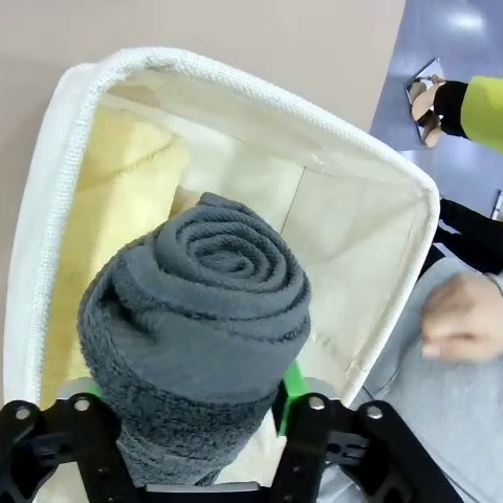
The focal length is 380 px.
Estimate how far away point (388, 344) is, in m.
0.444
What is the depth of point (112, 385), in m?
0.103
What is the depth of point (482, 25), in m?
1.394
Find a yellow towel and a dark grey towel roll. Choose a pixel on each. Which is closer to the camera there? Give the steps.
Yellow towel: pixel (135, 161), depth ≈ 18.5 cm
Dark grey towel roll: pixel (194, 319), depth ≈ 10.0 cm
Depths: 10.0 < 18.5
Answer: dark grey towel roll
